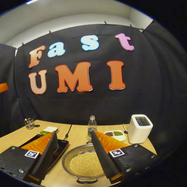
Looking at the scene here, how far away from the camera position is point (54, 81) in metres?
0.769

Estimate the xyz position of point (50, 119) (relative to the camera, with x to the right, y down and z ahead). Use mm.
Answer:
(-500, 349, 840)

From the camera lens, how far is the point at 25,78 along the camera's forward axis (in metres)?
0.778

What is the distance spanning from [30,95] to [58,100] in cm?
41.9

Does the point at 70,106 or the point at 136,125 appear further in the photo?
the point at 70,106

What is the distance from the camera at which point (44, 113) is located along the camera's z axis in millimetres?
832

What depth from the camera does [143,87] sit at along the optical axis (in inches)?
28.64

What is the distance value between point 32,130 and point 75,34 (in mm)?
1198

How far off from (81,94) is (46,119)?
56.2 cm

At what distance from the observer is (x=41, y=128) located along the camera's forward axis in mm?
606

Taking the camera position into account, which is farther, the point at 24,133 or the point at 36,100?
the point at 36,100

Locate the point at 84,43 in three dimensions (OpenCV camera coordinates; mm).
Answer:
(-54, -570, 692)

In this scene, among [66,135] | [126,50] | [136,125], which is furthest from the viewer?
[126,50]

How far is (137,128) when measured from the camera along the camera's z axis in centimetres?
40.2

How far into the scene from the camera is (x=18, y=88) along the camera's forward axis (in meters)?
0.795

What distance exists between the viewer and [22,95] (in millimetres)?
808

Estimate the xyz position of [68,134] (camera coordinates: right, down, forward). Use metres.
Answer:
(-0.185, 0.385, 0.592)

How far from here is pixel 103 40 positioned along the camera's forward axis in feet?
2.233

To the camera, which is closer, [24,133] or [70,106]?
[24,133]

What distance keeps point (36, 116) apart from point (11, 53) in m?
1.159

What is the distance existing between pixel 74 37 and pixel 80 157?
1.148 m

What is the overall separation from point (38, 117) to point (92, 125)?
78.6cm

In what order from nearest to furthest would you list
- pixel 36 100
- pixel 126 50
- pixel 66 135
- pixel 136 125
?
pixel 136 125 < pixel 66 135 < pixel 126 50 < pixel 36 100
